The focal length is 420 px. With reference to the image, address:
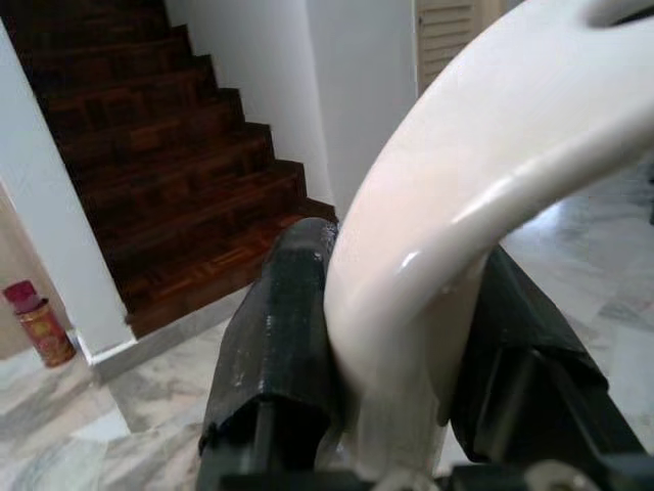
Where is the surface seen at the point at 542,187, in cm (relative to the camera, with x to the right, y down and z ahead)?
(3.4, -0.8, 6.5)

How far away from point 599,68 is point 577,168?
0.047ft

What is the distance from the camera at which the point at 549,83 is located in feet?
0.210

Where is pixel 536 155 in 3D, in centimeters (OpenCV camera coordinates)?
(3.1, -1.2, 6.3)

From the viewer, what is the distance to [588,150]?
2.42 inches

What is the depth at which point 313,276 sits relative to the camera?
7.0 centimetres

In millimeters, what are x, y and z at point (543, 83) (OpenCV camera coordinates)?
(33, -24, 64)

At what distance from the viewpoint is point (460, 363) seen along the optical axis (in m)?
0.072

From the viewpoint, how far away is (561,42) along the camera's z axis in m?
0.064

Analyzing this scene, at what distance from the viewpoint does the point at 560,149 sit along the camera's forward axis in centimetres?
6.2

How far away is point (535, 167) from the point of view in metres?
0.063

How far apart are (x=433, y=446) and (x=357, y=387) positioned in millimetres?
26

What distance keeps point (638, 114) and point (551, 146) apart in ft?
0.038

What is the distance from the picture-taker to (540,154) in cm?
6.3

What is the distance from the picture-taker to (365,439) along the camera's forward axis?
0.227 ft

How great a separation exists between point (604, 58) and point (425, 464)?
0.241ft
